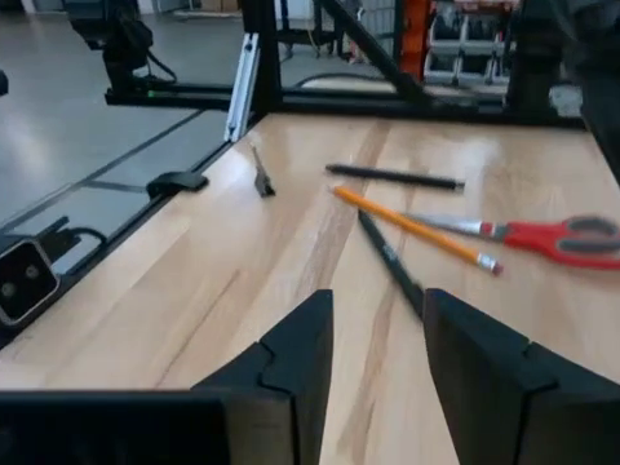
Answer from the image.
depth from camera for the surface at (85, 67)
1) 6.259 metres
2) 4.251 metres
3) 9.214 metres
2
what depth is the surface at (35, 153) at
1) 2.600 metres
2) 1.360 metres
1
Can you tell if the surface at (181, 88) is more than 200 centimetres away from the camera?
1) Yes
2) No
2
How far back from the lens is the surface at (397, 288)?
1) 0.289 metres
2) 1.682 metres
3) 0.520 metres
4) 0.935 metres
1
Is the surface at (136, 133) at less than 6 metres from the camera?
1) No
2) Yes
2
